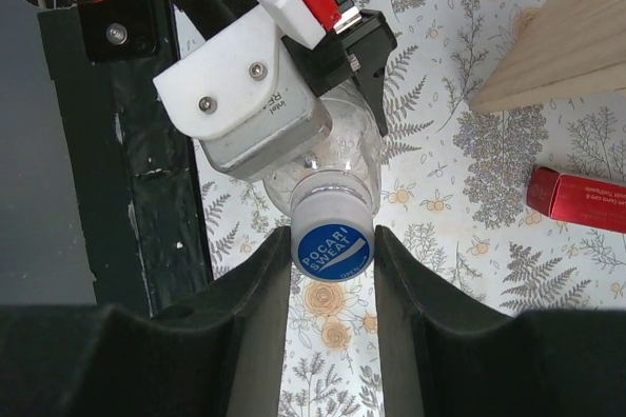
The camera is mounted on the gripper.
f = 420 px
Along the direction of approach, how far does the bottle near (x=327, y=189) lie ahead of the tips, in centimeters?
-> 1.2 cm
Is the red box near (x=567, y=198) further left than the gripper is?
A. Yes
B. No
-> B
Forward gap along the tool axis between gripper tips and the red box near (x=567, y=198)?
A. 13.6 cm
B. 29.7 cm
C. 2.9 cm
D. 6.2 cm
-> A
